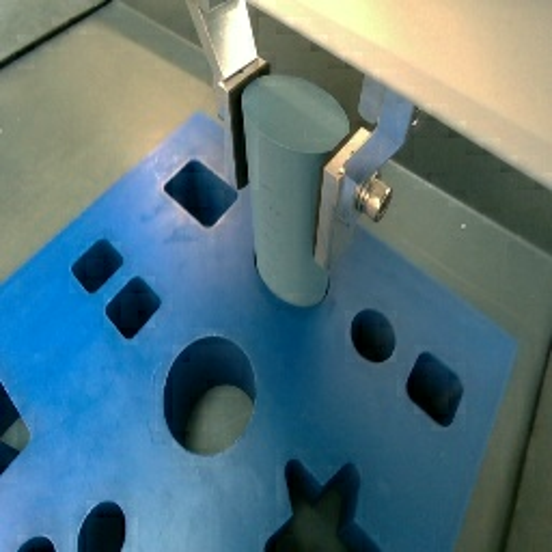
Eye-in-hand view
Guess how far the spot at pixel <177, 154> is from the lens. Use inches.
Around 9.0 inches
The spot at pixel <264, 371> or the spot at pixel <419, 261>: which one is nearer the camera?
The spot at pixel <264, 371>
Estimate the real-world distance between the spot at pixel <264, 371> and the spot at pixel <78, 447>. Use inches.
Around 3.3 inches
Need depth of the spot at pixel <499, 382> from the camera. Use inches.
Around 6.2 inches
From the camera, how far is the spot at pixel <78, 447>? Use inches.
Around 5.7 inches
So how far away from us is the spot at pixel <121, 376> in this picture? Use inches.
Around 6.3 inches
